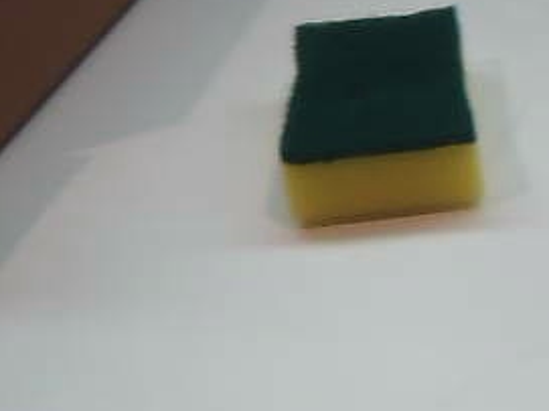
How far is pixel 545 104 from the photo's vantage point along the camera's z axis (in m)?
0.369

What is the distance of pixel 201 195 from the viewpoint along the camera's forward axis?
370 millimetres

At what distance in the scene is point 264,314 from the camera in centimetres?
30.4

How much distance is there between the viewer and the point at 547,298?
279 millimetres

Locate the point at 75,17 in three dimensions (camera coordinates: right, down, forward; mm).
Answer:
(-96, -92, 486)

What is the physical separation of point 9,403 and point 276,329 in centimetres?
8.6

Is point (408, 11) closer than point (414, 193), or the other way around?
point (414, 193)

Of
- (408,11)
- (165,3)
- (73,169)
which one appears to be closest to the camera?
(73,169)

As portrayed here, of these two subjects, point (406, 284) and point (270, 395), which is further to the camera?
point (406, 284)

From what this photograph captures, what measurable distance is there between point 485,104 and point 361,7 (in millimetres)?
123

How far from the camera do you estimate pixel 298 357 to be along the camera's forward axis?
28.4 cm

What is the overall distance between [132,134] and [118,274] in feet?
0.325

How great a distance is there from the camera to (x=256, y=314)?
0.999ft

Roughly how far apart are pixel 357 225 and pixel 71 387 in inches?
4.37

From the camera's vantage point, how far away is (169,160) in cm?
39.7

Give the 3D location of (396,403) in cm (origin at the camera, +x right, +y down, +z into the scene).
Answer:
(3.4, 5.7, 25.9)

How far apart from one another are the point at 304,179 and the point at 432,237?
0.162ft

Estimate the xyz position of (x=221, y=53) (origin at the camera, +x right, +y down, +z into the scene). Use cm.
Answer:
(-2.5, -7.4, 46.8)

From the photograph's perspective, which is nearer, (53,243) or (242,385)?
(242,385)

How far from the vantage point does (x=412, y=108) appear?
0.332 meters

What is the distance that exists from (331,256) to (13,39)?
201 mm

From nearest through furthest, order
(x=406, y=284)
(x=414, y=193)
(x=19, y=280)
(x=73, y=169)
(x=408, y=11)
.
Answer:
(x=406, y=284) < (x=414, y=193) < (x=19, y=280) < (x=73, y=169) < (x=408, y=11)

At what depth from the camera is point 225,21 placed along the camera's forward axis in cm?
49.9
